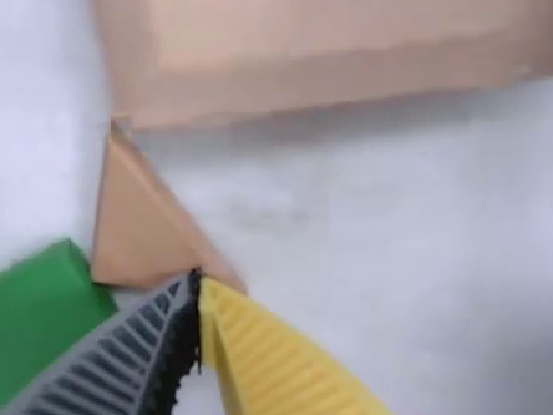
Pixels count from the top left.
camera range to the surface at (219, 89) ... 111 mm
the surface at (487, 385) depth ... 139 mm
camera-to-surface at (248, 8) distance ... 107 mm
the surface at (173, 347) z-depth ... 104 mm
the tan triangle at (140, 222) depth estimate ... 116 mm
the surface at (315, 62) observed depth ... 111 mm
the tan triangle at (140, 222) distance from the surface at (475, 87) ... 73 mm
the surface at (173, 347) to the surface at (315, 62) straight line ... 61 mm
